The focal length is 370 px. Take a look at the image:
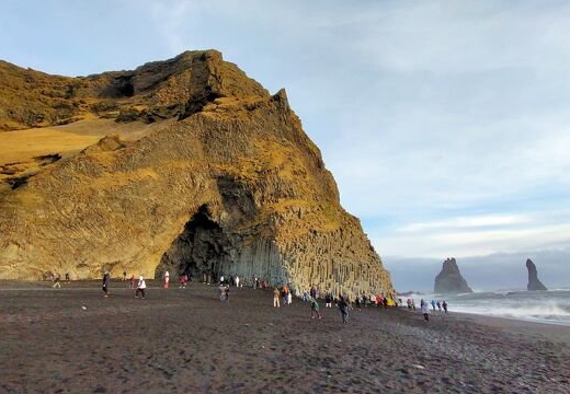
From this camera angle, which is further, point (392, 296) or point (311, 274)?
point (392, 296)

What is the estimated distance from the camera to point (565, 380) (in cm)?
1303

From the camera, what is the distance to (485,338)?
23.6 meters

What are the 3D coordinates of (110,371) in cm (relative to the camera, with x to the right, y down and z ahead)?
(-441, 440, 897)

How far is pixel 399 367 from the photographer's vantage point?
12.3 meters

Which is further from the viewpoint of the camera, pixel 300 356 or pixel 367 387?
pixel 300 356

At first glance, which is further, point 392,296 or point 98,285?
point 392,296

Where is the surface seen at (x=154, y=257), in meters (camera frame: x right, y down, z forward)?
(-17.34, 8.02, 47.30)

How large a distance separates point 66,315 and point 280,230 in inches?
1283

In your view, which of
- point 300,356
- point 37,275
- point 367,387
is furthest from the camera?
point 37,275

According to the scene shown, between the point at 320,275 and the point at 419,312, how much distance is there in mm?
12677

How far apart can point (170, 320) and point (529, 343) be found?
20.9 m

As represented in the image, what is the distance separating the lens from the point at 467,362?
14.5 meters

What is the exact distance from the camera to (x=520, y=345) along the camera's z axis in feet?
70.9

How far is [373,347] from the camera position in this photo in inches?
625

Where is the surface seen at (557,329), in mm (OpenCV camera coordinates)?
(22160, 10878, 31578)

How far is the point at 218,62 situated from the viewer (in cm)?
7160

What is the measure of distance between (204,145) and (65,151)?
1857 cm

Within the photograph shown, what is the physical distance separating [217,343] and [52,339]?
18.5 ft

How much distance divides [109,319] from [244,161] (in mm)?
39669

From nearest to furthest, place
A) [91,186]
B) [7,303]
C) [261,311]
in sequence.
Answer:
1. [7,303]
2. [261,311]
3. [91,186]

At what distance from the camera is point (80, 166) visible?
40.5 m

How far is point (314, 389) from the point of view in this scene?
8.99m
